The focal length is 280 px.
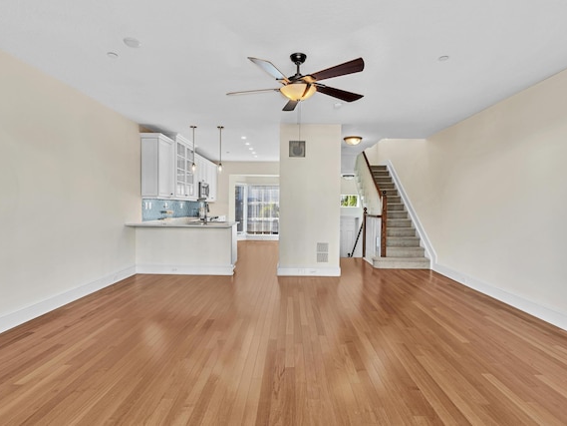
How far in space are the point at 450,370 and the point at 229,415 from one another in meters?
1.70

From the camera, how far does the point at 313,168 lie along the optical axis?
5177 millimetres

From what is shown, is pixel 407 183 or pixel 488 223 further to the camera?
pixel 407 183

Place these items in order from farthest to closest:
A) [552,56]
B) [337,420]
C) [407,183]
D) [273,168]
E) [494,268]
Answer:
1. [273,168]
2. [407,183]
3. [494,268]
4. [552,56]
5. [337,420]

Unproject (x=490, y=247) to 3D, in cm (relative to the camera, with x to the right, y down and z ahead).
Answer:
(308, 52, 412)

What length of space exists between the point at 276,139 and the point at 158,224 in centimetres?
303

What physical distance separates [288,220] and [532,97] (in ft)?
12.5

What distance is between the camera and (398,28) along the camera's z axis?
237 cm

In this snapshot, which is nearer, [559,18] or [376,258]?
[559,18]

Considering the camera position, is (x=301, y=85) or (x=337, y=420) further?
(x=301, y=85)

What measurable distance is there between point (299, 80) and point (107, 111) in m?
3.39

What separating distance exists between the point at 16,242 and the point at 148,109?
2.49 metres

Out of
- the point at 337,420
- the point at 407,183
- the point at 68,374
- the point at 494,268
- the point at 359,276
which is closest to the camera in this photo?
the point at 337,420

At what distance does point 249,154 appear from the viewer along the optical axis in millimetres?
8216

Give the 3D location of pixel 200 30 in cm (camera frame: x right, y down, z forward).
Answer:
(-71, -157, 244)

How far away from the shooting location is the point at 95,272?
4.20 metres

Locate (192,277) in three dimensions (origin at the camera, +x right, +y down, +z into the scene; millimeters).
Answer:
(-1597, 1143, 5007)

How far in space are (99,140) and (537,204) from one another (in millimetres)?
5923

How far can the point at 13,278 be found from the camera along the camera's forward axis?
2968mm

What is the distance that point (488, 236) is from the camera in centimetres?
416

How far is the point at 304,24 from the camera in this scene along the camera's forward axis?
2.32 meters

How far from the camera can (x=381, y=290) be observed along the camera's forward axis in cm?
431

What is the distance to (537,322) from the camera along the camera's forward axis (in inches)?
123
